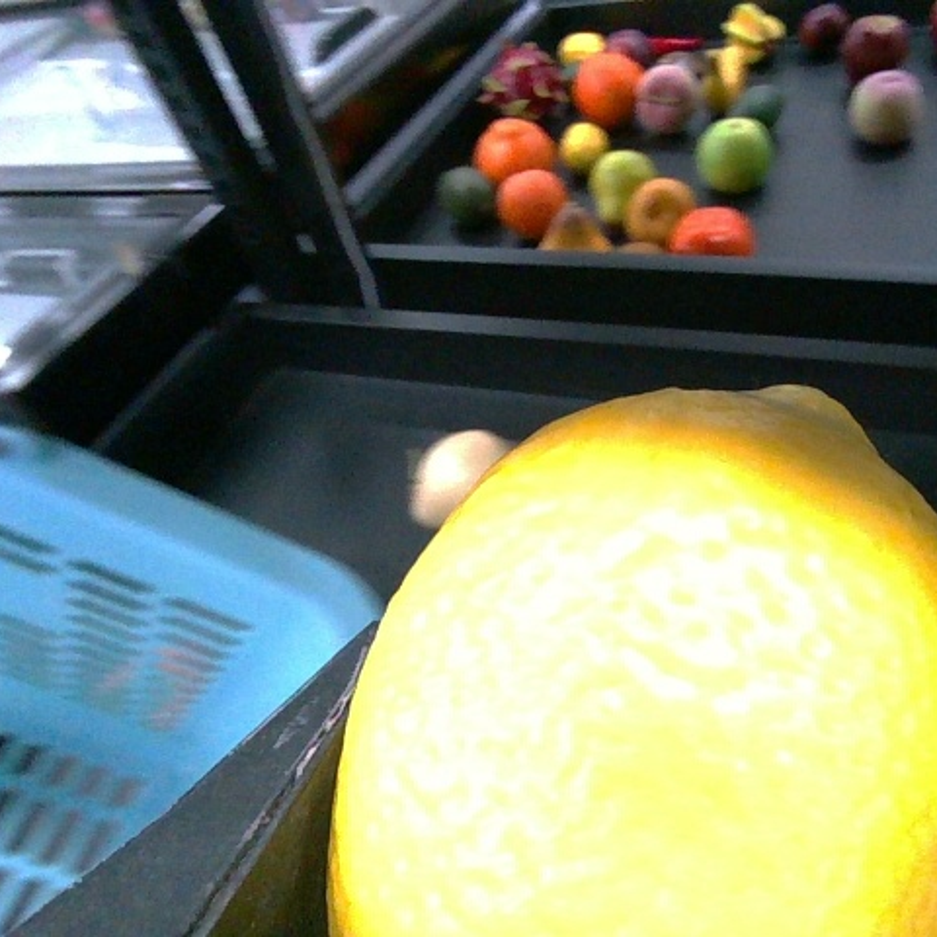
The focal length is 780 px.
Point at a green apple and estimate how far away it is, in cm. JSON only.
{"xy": [734, 147], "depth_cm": 87.3}
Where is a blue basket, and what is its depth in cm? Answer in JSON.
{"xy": [137, 625], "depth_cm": 29.5}
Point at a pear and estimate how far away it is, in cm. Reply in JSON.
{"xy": [574, 229], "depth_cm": 82.4}
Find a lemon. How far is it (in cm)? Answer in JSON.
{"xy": [680, 682], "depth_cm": 6.1}
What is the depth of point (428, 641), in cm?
6.7
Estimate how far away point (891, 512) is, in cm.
6.9
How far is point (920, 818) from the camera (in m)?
0.060
